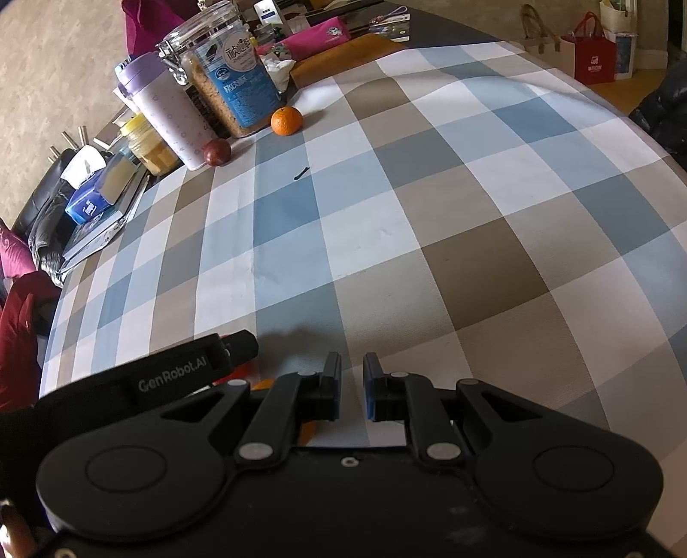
### Pixel <282, 138> or pixel <472, 260>: which one is nearer the camera?
Pixel <472, 260>

### What is the depth value of pixel <293, 80>? Report lengths in millimetres.
432 millimetres

### Can you tell how far pixel <586, 89> is from the camera? Report lengths in millimetres.
239 millimetres

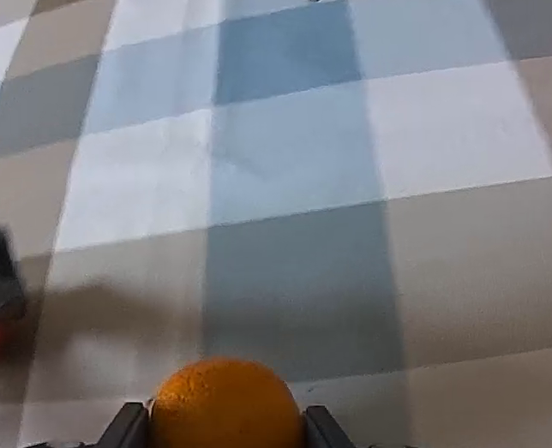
### Pixel <418, 164> or pixel <169, 129>: which one is nearer the camera?
Pixel <418, 164>

### What is the depth value of pixel <534, 325>? Report lengths in millimetres.
179 millimetres

### Can you tell how far pixel <252, 437> is from the camera? Report lengths in millimetres.
117 millimetres

